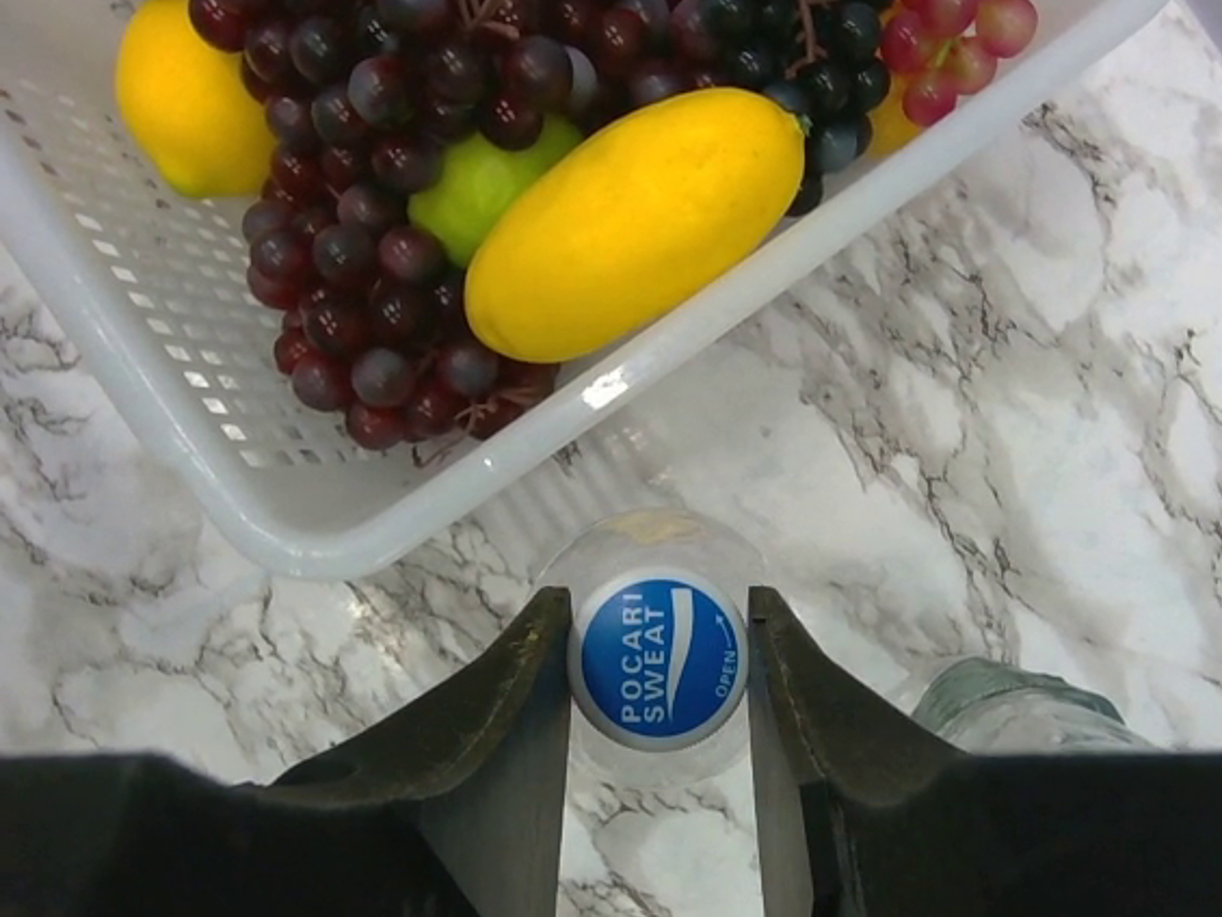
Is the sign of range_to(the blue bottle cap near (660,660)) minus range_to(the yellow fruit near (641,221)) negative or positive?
negative
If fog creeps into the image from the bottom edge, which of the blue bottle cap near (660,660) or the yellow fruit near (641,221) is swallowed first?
the blue bottle cap
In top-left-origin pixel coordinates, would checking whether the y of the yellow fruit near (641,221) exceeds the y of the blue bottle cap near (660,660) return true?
no
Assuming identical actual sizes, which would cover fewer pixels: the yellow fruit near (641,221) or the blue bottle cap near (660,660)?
the yellow fruit
